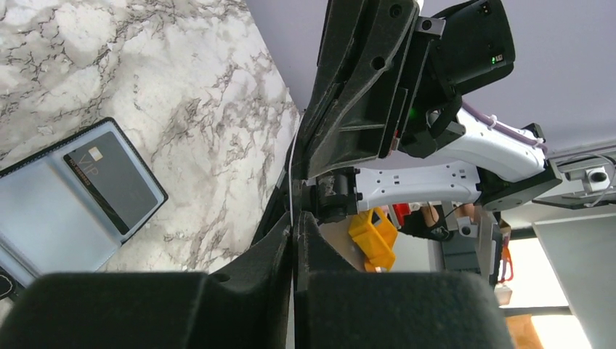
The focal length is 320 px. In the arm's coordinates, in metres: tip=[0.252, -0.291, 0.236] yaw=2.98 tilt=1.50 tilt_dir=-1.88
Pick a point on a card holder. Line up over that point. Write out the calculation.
Card holder: at (82, 192)
Going straight down, the gripper lands at: (33, 271)
Error right in the image ≈ 0.004 m
Error up in the image ≈ 0.064 m
Image right, in the arm's axes = (cos(yaw), sin(yaw)) = (cos(2.98), sin(2.98)) = (-0.987, 0.161)
Image up, in the arm's axes = (-sin(yaw), cos(yaw)) = (-0.161, -0.987)
Move = error right × image right + error up × image up = 0.004 × (-0.987, 0.161) + 0.064 × (-0.161, -0.987) = (-0.014, -0.063) m
New position = tip + move = (0.252, -0.291) + (-0.014, -0.063) = (0.238, -0.354) m
Length of the move = √((-0.014)² + (-0.063)²) = 0.065 m
Lined up to begin with (within 0.02 m)? 0.065 ≥ 0.02, so no
